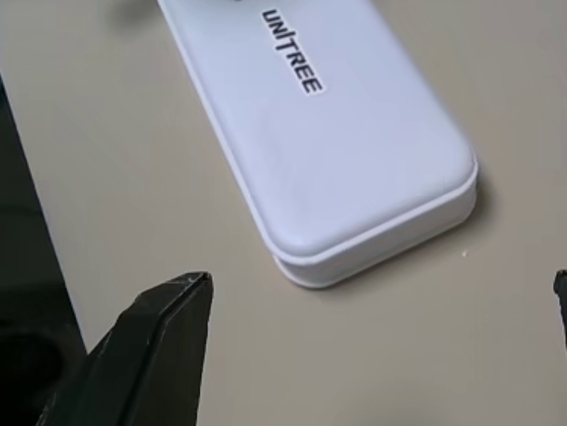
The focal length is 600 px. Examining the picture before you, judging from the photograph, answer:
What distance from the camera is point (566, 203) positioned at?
0.754ft

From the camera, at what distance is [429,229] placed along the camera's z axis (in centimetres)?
23.3

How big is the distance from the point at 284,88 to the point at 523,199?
0.359 ft

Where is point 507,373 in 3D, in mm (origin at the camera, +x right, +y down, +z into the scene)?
(80, 57, 203)

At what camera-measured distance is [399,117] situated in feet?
0.790

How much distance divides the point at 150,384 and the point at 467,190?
0.551 ft

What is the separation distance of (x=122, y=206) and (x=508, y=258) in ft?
0.547

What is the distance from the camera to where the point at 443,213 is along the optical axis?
23.0 cm

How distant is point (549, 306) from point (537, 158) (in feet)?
0.216

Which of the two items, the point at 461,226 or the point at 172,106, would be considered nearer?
the point at 461,226

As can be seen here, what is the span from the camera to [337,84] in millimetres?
254

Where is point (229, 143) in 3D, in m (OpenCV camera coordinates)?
(-0.022, -0.029, 0.254)

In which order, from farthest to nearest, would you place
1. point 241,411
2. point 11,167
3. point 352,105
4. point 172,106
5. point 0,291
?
point 11,167 → point 0,291 → point 172,106 → point 352,105 → point 241,411

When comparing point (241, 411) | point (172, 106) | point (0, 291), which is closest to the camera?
point (241, 411)

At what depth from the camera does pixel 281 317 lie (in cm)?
23.2

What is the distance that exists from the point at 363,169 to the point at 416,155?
21mm

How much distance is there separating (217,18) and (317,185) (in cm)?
10.6

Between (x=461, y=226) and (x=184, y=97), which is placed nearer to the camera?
(x=461, y=226)

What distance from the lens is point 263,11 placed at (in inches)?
11.15

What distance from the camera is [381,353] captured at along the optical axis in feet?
0.710

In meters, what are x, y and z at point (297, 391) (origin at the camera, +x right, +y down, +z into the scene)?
(0.005, 0.066, 0.216)

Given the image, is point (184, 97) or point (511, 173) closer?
point (511, 173)

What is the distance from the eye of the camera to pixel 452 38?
0.928 feet
